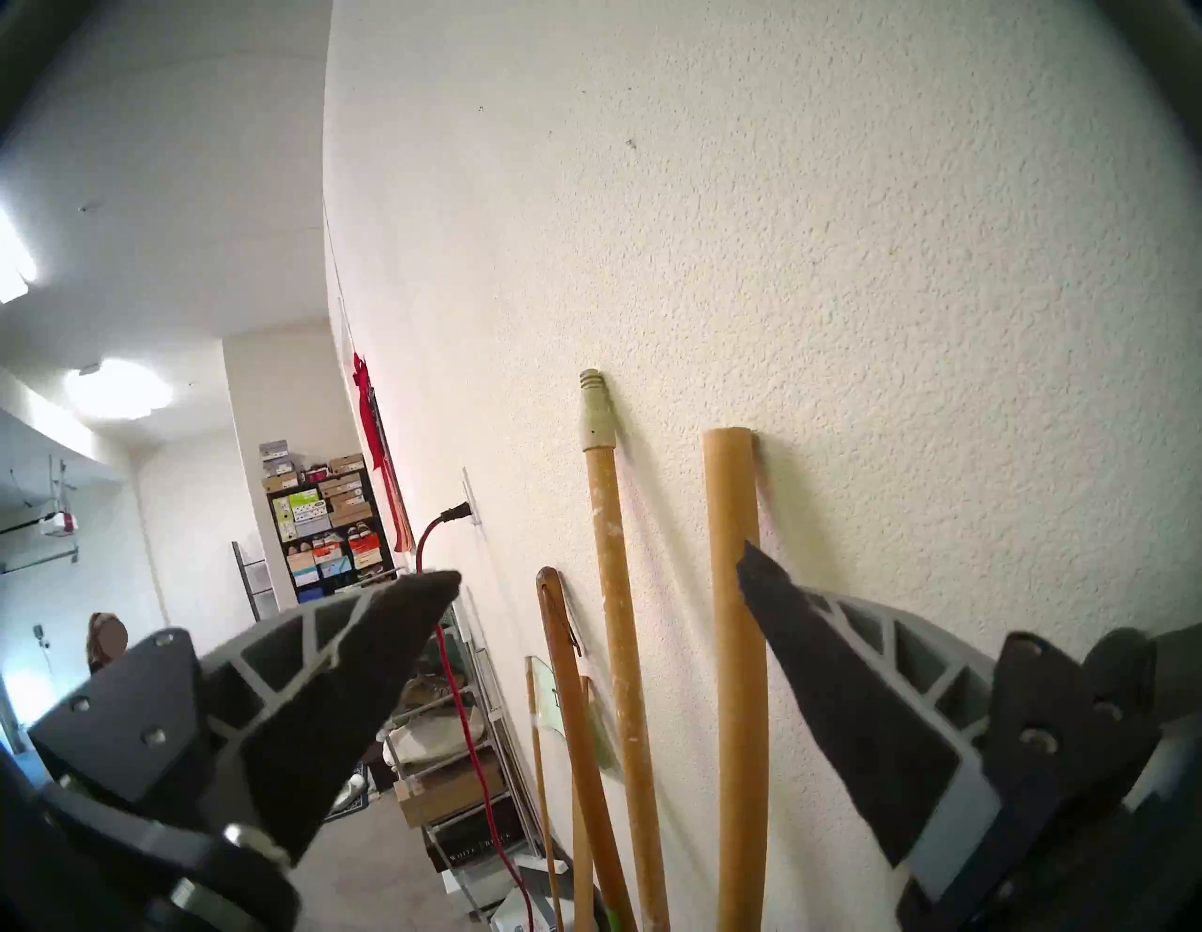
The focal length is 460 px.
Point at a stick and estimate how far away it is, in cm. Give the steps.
Location: (724, 448)
Endpoints: (717, 680), (766, 678)
Span in the image = sqrt((766 - 717)^2 + (680 - 678)^2) = 49 px
Real span: about 2.8 cm
Distance = focal length * real span / span in the image = 460 * 2.8 / 49 = 26.3 cm
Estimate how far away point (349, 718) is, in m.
0.074
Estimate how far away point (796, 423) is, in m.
0.253
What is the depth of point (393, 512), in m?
2.066
